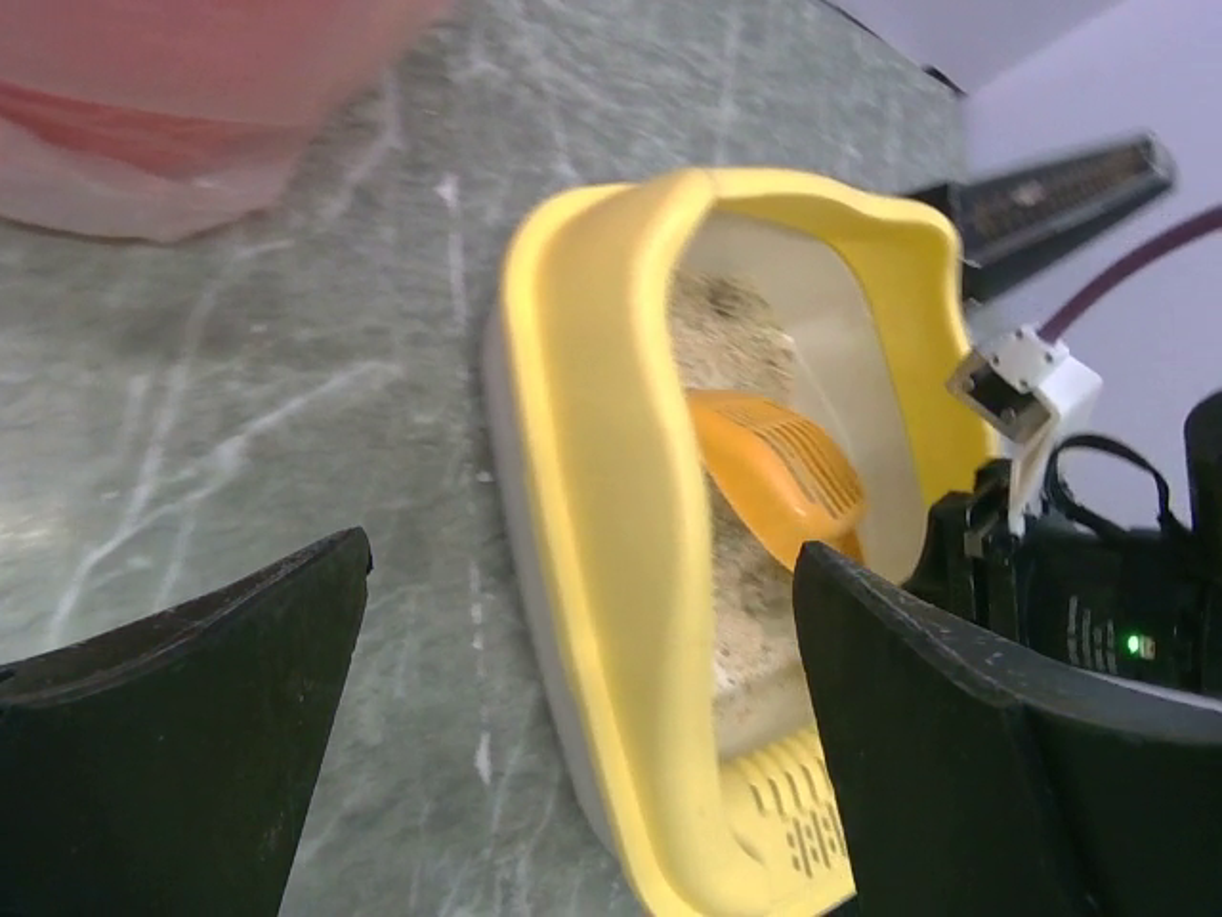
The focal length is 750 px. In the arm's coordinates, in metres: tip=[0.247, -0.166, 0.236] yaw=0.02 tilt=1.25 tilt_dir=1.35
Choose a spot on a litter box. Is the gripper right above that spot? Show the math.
Litter box: at (715, 830)
Where the gripper would land: (292, 621)
Error right in the picture: about 0.146 m
Error up in the picture: about -0.081 m
Picture right, in the arm's axes = (cos(yaw), sin(yaw)) = (cos(0.02), sin(0.02)) = (1.000, 0.020)
Picture up, in the arm's axes = (-sin(yaw), cos(yaw)) = (-0.020, 1.000)
Move = error right * picture right + error up * picture up = 0.146 * (1.000, 0.020) + (-0.081) * (-0.020, 1.000) = (0.148, -0.078) m
Goal = tip + move = (0.247, -0.166) + (0.148, -0.078) = (0.395, -0.244) m
Distance to move = sqrt(0.148^2 + (-0.078)^2) = 0.167 m
Lined up (within 0.02 m)? 0.167 >= 0.02, so no
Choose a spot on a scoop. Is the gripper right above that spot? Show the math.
Scoop: at (783, 472)
Where the gripper would land: (292, 621)
Error right in the picture: about 0.197 m
Error up in the picture: about 0.077 m
Picture right, in the arm's axes = (cos(yaw), sin(yaw)) = (cos(0.02), sin(0.02)) = (1.000, 0.020)
Picture up, in the arm's axes = (-sin(yaw), cos(yaw)) = (-0.020, 1.000)
Move = error right * picture right + error up * picture up = 0.197 * (1.000, 0.020) + 0.077 * (-0.020, 1.000) = (0.195, 0.081) m
Goal = tip + move = (0.247, -0.166) + (0.195, 0.081) = (0.442, -0.085) m
Distance to move = sqrt(0.195^2 + 0.081^2) = 0.211 m
Lined up (within 0.02 m)? 0.211 >= 0.02, so no
